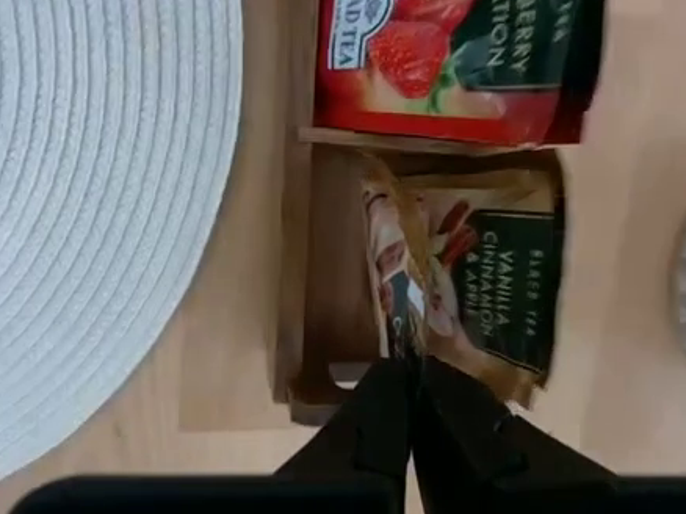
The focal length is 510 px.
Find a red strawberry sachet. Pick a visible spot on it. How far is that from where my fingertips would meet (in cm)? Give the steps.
Where the fingertips would meet: at (407, 370), depth ≈ 10.9 cm
Red strawberry sachet: at (470, 69), depth ≈ 11.9 cm
Forward = object depth - fingertip depth = 11.9 - 10.9 = 1.0 cm
Right of the fingertips ≈ 1.6 cm
Down from the fingertips ≈ -6.9 cm
Distance = √(forward² + right² + down²) = √(1.0² + 1.6² + (-6.9)²) = 7.2 cm
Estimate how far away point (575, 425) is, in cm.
24.2
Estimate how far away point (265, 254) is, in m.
0.19
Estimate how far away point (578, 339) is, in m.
0.23
